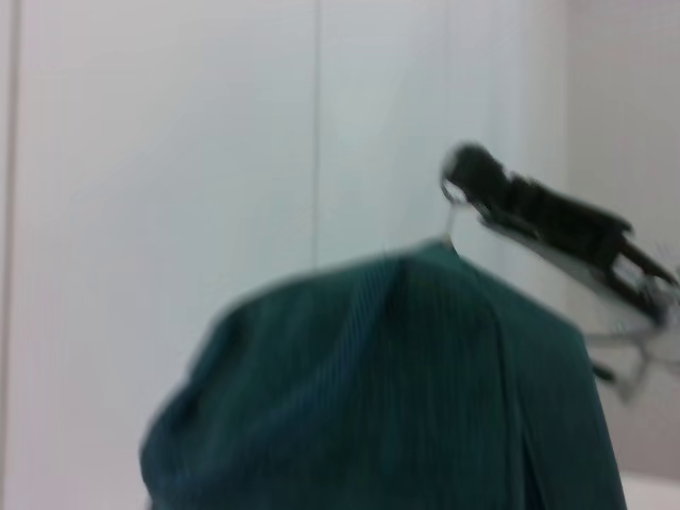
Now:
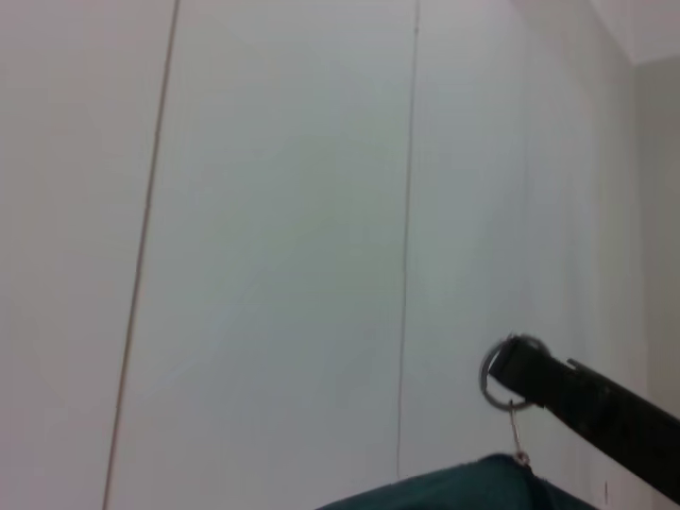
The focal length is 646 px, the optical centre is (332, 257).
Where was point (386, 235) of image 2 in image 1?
[300, 92]
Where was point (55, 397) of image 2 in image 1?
out of view
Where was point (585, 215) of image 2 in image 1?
[513, 81]
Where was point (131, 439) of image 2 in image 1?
[31, 285]
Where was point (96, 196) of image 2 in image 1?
out of view
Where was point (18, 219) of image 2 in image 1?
out of view
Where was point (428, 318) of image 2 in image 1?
[347, 179]
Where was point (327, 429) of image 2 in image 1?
[243, 283]
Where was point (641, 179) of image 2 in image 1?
[573, 47]
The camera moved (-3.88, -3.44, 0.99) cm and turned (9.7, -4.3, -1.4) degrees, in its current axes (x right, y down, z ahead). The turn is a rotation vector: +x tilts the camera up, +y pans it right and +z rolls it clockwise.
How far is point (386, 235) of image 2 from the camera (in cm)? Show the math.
Same point in image 1: (300, 92)
Lens distortion: small
Without the rotation = (300, 92) rotated by (-9.7, 4.3, 1.4) degrees = (351, 205)
Shift in x = 351 − 386 = -35 px
Pixels from centre = 351 − 332 = 19 px
Depth = (focal length × move right − pixels from centre × move ahead) / shift = (646 × (-3.88) − 19 × 0.99) / (-35) = (-2506.48 − 18.81) / (-35) = -2525.29 / (-35) = 72.2 cm
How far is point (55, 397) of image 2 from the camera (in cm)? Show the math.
Same point in image 1: out of view, so can't triangulate
Depth by eye ≈ 42.3 cm
